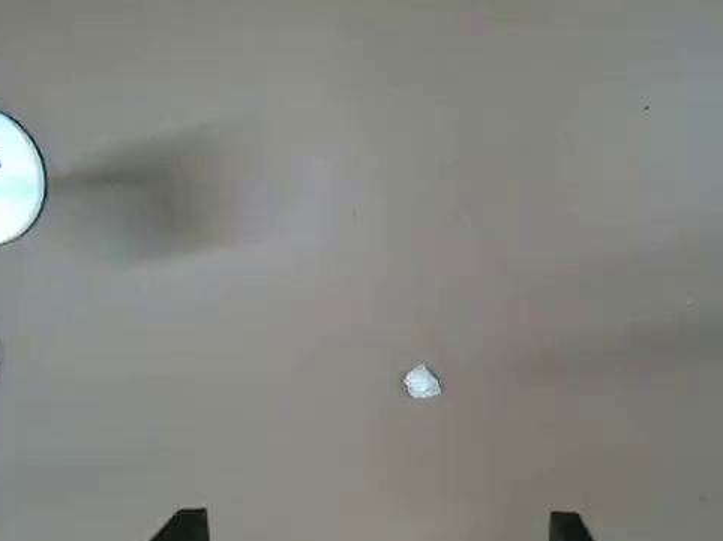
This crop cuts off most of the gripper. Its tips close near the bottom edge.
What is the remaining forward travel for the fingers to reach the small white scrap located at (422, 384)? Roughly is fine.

17 in.

